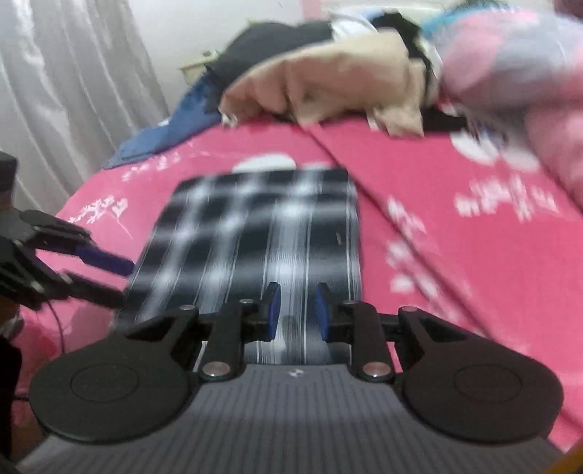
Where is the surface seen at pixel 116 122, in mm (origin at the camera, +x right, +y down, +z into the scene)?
(-981, -667, 1124)

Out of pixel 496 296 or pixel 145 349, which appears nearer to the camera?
pixel 145 349

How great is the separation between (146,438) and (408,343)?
0.07 metres

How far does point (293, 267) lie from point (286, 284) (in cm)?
1.6

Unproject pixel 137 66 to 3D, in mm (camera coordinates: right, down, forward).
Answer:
(-941, -1058, 1142)

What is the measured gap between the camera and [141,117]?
1.27m

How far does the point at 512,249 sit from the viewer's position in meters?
0.19

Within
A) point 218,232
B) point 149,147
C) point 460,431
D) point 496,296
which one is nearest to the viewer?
point 460,431

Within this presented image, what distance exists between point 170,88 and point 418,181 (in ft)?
5.85

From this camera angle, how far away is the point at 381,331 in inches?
3.05

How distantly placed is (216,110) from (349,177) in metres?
0.42

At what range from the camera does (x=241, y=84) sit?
43.9 cm

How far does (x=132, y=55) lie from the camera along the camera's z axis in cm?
106.7

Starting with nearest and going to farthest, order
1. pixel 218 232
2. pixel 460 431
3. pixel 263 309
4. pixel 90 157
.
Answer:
pixel 460 431 → pixel 263 309 → pixel 218 232 → pixel 90 157

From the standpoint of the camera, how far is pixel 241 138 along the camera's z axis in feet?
1.63

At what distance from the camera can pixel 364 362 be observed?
6.3cm

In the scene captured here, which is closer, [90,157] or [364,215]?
[364,215]

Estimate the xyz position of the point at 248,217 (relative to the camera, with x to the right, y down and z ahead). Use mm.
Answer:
(-48, -28, 262)

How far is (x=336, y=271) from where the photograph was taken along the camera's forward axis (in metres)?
0.19

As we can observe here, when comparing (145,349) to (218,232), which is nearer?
(145,349)

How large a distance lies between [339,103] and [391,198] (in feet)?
0.89

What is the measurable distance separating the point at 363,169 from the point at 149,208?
0.32m

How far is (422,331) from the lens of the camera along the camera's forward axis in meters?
0.07
